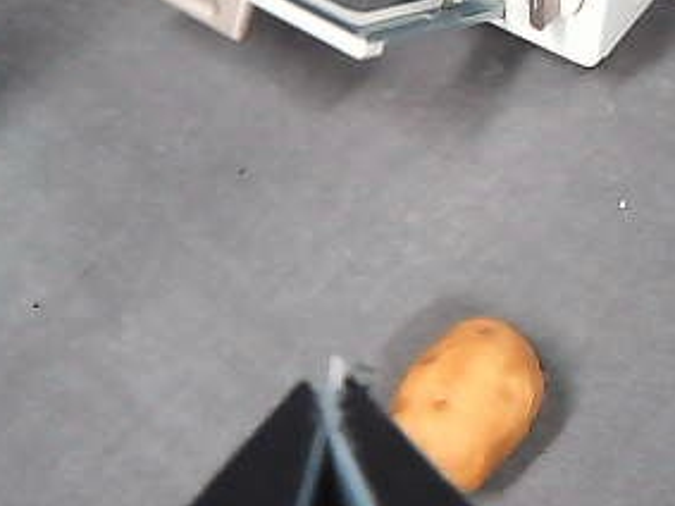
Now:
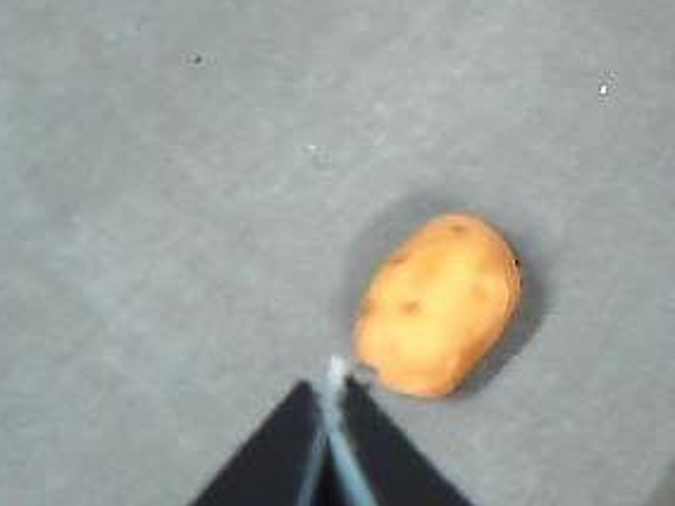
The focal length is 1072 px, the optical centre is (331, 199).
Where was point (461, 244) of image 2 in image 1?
[487, 346]
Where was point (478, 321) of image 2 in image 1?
[503, 419]
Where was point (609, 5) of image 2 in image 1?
[627, 126]
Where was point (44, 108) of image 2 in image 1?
[98, 214]
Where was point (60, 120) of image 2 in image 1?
[113, 225]
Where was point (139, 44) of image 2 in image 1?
[188, 156]
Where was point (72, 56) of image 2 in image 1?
[125, 166]
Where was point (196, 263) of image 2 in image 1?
[237, 362]
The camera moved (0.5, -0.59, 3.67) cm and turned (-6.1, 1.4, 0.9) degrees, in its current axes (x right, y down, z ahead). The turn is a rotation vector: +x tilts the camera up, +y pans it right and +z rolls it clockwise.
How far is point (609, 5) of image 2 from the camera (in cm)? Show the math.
Match in image 1: (627, 126)
Lens distortion: small
Corrected for the turn = (627, 126) rotated by (6.1, -1.4, -0.9) degrees = (601, 6)
Disparity in x = 601 - 609 = -8 px, too small to triangulate
Estimated depth ~ 60.3 cm
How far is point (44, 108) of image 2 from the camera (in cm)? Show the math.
Match in image 1: (98, 214)
Lens distortion: small
Corrected for the turn = (98, 214) rotated by (6.1, -1.4, -0.9) degrees = (69, 103)
Disparity in x = 69 - 44 = 25 px
Pixels from centre = 69 - 331 = -262 px
Depth = (focal length * move right - pixels from centre * move ahead) / disparity = (1072 * 0.5 - (-262) * 3.67) / 25 = (536 - (-961.54)) / 25 = 1497.54 / 25 = 59.9 cm
